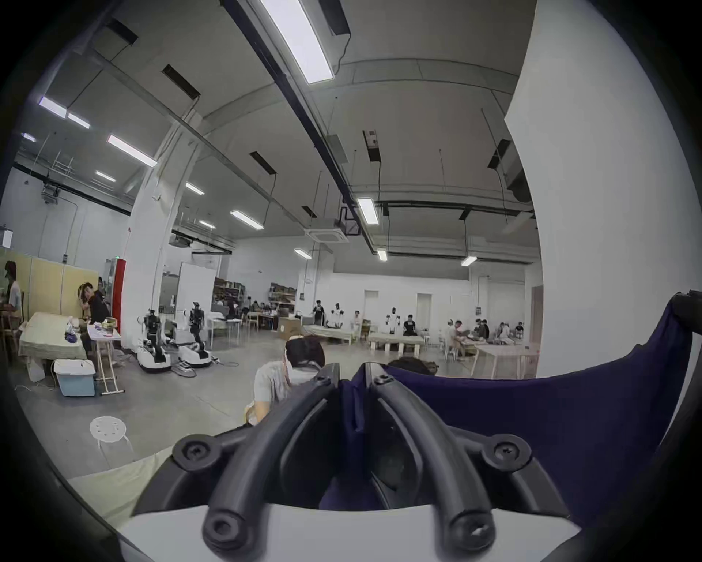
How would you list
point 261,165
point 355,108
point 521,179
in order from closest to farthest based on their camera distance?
1. point 521,179
2. point 355,108
3. point 261,165

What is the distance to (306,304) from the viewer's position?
8800 mm

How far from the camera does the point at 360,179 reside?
6012 mm

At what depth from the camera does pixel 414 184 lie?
5.859 meters

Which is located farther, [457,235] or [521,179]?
[457,235]

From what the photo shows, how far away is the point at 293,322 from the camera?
7387 millimetres

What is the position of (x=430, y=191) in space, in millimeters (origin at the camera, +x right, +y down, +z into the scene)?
(2434, -2773, 5691)

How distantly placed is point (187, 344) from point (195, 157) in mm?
4078

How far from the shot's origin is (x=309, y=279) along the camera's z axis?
29.554 ft

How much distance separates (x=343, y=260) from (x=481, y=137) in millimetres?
6943

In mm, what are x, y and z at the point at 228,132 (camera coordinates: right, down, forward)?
(-3168, -3856, 3847)

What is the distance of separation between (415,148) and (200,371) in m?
6.679

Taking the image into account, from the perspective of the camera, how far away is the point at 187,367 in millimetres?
2672

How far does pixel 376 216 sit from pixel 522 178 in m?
3.033

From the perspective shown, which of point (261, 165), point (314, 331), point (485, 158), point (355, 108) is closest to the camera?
point (355, 108)

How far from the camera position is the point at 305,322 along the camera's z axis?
8254mm

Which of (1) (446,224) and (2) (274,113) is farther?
(1) (446,224)

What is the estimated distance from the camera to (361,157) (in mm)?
5026

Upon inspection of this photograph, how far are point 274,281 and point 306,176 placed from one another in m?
5.047

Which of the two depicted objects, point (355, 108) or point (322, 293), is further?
point (322, 293)

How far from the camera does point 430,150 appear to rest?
4.342 meters

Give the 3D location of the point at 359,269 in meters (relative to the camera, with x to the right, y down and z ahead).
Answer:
(0.369, -0.541, 8.843)

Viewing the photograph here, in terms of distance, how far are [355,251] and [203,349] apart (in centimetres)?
710.1
